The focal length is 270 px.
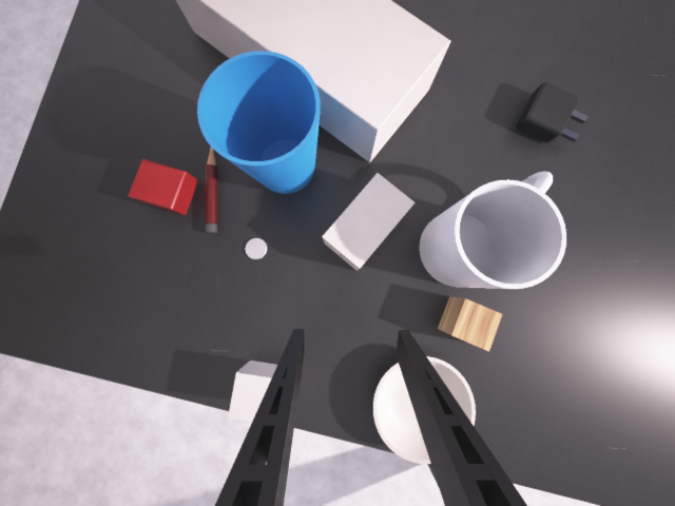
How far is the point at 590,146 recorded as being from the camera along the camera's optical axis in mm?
280

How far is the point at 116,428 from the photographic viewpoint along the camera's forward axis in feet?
2.82

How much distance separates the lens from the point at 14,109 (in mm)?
988

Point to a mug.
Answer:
[497, 236]

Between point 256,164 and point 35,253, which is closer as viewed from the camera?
point 256,164

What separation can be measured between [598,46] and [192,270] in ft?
1.61

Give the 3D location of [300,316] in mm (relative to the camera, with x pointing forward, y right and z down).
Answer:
(264, -36, 62)

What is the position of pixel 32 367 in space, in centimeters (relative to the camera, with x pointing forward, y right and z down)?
(88.5, -99.7, 37.4)

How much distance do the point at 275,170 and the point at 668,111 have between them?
410 millimetres

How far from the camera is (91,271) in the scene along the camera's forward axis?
0.27m

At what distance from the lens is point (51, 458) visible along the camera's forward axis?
2.798 feet

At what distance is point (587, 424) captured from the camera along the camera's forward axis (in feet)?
0.82

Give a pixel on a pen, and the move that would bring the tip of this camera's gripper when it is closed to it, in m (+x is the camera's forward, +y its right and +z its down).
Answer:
(211, 194), offset (0.150, -0.130, -0.097)

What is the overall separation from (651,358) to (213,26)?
20.53 inches

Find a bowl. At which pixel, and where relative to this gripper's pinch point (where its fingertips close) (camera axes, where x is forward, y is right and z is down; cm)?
(401,412), offset (13.1, 5.3, 10.8)

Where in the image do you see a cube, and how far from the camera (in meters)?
(250, 389), 0.222 meters

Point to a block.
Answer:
(367,221)

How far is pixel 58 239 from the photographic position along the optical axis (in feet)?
0.90

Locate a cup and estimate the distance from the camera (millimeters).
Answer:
(263, 118), 247 millimeters

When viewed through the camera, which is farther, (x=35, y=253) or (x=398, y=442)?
(x=35, y=253)

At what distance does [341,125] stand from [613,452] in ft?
1.28

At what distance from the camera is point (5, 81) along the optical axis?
39.40 inches

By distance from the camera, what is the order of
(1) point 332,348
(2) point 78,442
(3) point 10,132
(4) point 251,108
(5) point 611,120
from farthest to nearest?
(3) point 10,132
(2) point 78,442
(5) point 611,120
(1) point 332,348
(4) point 251,108
